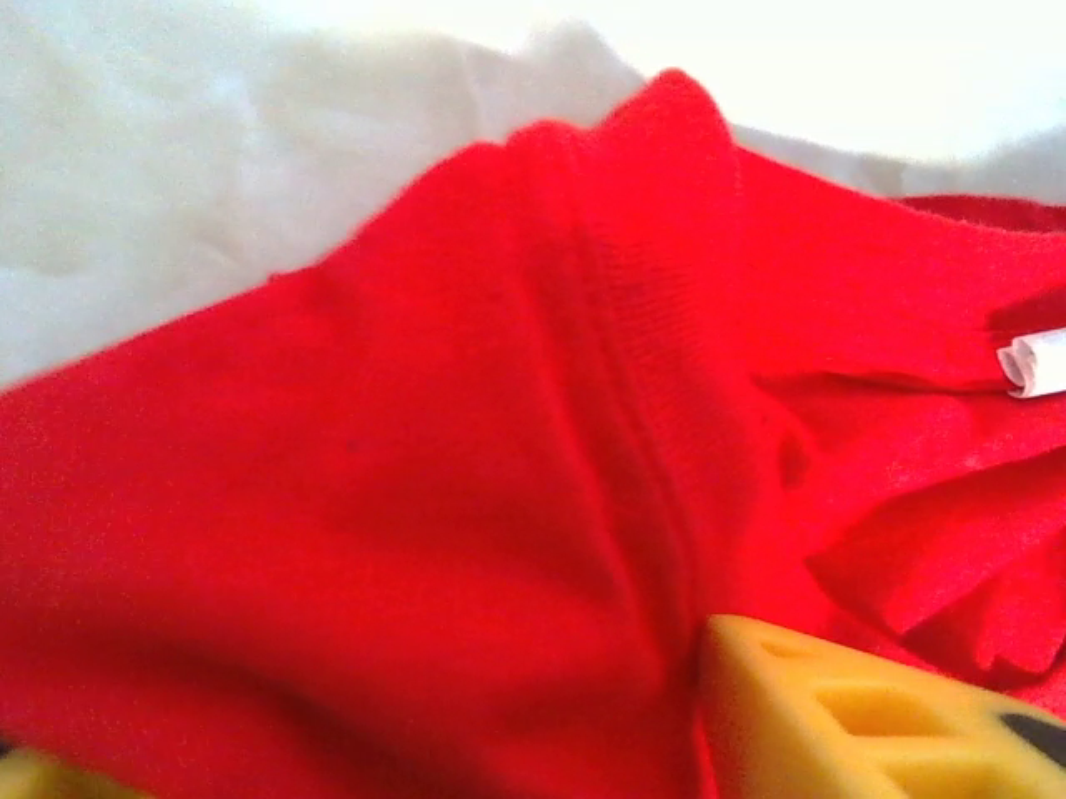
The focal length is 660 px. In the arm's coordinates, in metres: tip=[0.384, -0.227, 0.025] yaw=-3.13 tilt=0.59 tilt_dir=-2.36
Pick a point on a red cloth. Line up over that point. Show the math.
Red cloth: at (393, 525)
Spot straight below the gripper: (527, 644)
Gap right in the picture ≈ -0.020 m
Gap up in the picture ≈ 0.019 m
Picture right, in the arm's axes = (cos(yaw), sin(yaw)) = (cos(-3.13), sin(-3.13)) = (-1.000, -0.012)
Picture up, in the arm's axes = (-sin(yaw), cos(yaw)) = (0.012, -1.000)
Move = gap right * picture right + gap up * picture up = -0.020 * (-1.000, -0.012) + 0.019 * (0.012, -1.000) = (0.020, -0.019) m
New position = tip + move = (0.384, -0.227) + (0.020, -0.019) = (0.404, -0.246) m
Length of the move = sqrt(0.020^2 + (-0.019)^2) = 0.028 m
Already lined up (within 0.02 m)? 0.028 >= 0.02, so no
